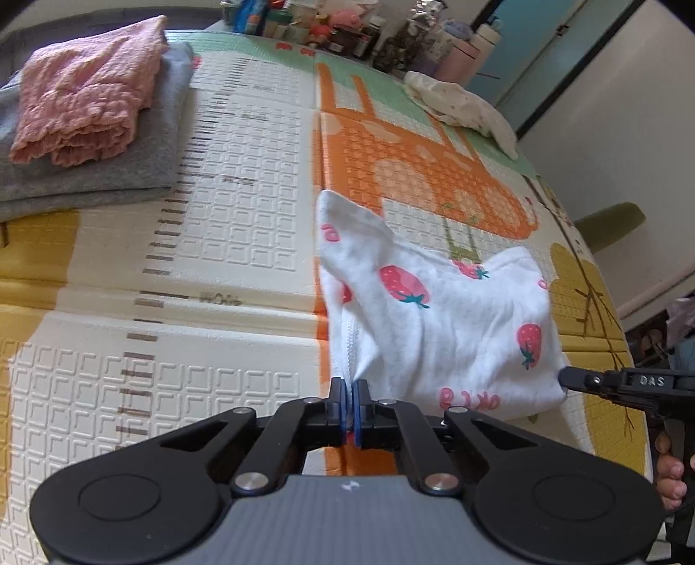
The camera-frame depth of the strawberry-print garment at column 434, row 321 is 20.3 cm.
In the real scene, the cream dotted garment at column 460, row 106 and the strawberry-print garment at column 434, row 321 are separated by 53.1 cm, point to point.
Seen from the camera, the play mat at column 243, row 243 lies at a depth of 22.2 cm.
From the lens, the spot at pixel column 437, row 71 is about 67.4 cm away.
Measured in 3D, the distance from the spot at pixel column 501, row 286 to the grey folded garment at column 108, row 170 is 33.0 cm.
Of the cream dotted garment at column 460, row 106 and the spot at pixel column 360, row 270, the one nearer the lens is the spot at pixel column 360, row 270.
